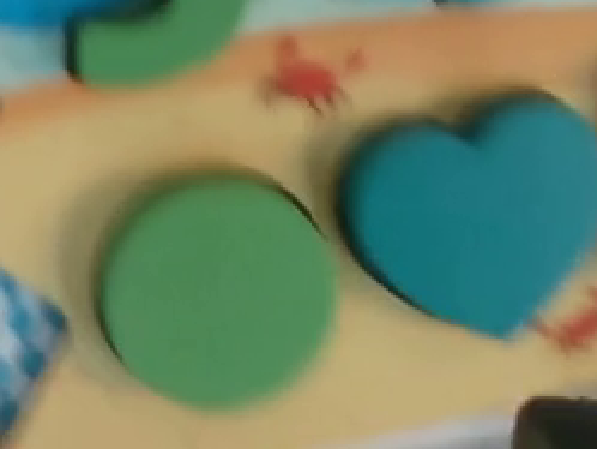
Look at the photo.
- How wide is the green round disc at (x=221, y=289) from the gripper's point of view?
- about 0.034 m
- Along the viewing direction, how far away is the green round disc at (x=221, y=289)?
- about 0.205 m
